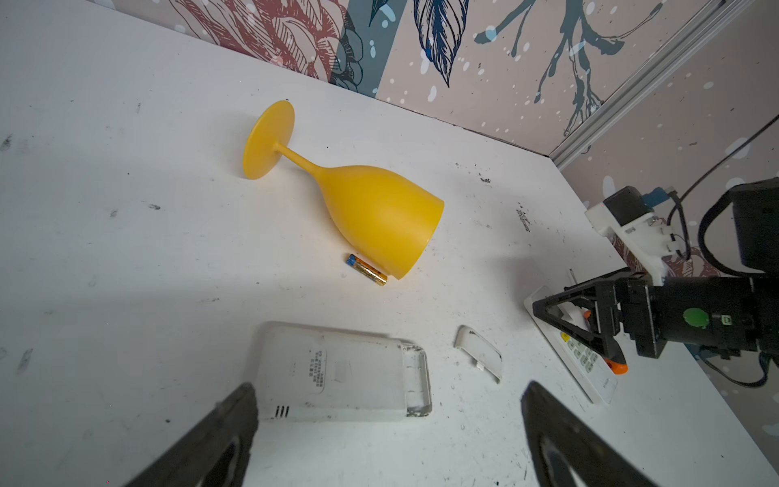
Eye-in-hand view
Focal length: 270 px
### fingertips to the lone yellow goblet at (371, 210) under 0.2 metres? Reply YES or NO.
YES.

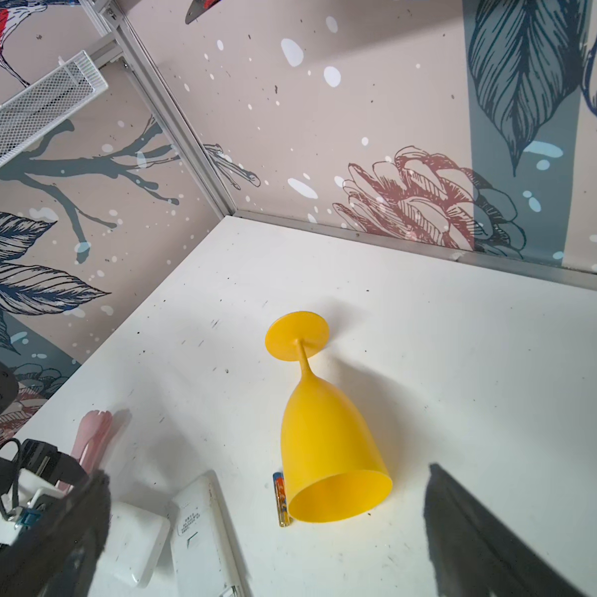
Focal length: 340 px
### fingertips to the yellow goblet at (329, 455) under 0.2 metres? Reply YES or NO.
YES.

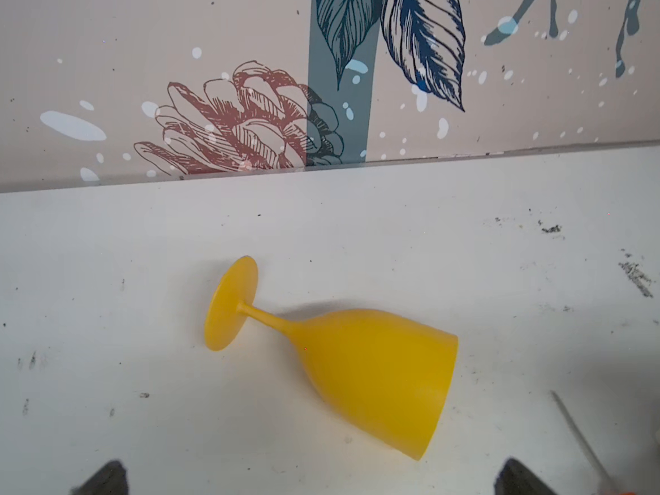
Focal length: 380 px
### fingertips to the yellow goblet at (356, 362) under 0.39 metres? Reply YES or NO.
YES.

